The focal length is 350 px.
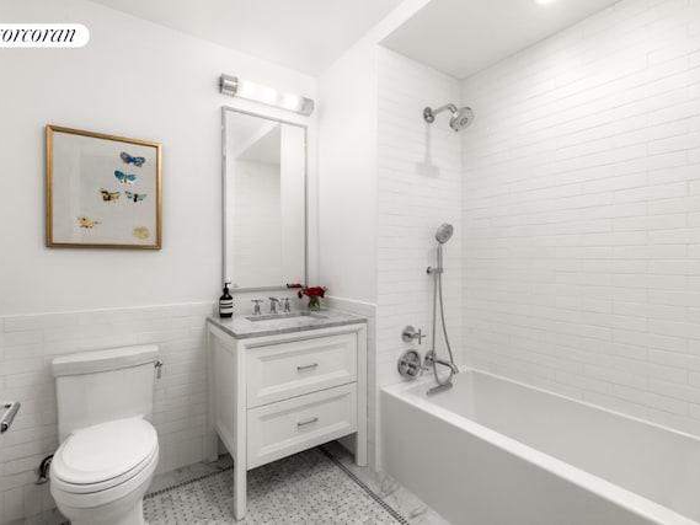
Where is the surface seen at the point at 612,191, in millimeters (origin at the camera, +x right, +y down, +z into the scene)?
(1296, -353, 1749)

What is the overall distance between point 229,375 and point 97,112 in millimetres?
1578

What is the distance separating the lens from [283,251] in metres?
2.50

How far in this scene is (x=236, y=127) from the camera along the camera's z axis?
7.52 ft

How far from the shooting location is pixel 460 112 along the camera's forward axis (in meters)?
2.06

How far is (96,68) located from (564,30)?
254cm

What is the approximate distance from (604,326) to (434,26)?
181 centimetres

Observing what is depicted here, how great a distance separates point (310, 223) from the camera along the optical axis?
2.61 meters

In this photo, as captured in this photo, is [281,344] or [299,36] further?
[299,36]

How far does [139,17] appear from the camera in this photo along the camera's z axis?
2015 millimetres

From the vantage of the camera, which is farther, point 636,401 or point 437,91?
point 437,91

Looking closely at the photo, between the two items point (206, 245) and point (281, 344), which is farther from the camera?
point (206, 245)

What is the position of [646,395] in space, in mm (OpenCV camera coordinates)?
(1378, 617, 1643)

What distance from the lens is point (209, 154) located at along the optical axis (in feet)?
7.27

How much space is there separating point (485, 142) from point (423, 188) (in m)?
0.53

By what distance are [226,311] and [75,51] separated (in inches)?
62.7

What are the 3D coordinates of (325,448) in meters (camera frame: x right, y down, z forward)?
(-0.16, 1.21, 2.31)

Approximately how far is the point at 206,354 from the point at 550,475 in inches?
73.0

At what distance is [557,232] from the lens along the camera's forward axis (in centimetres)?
196

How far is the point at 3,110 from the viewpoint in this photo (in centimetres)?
168

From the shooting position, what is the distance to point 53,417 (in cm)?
175
